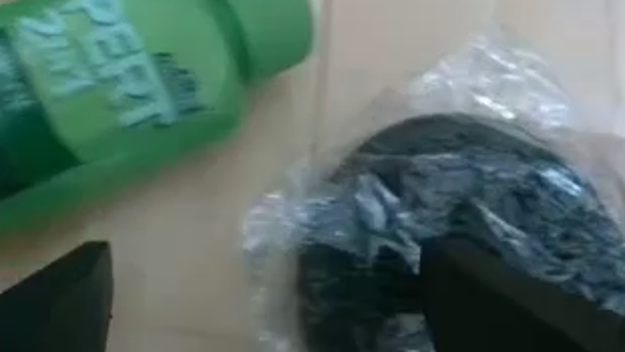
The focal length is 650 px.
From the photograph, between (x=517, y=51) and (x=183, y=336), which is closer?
(x=183, y=336)

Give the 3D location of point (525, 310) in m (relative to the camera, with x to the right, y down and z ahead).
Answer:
(0.025, 0.016, 0.083)

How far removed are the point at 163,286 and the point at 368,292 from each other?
3.9 cm

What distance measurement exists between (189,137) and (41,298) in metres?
0.044

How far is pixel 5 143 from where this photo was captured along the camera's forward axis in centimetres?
9.3

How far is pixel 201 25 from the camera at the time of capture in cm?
11.2

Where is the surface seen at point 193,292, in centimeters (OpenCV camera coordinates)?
(-2.3, 2.2, 12.3)

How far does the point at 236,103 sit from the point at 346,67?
3.8 centimetres

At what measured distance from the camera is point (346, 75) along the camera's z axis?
0.146 metres

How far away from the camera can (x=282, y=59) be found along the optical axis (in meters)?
0.125

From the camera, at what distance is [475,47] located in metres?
0.159

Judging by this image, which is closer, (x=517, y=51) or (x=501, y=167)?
(x=501, y=167)

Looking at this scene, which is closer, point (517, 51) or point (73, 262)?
point (73, 262)

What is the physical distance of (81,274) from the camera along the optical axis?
3.39 inches

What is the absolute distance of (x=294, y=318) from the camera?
128 millimetres

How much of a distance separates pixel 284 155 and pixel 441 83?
0.042m

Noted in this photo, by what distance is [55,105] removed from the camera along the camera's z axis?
98 millimetres
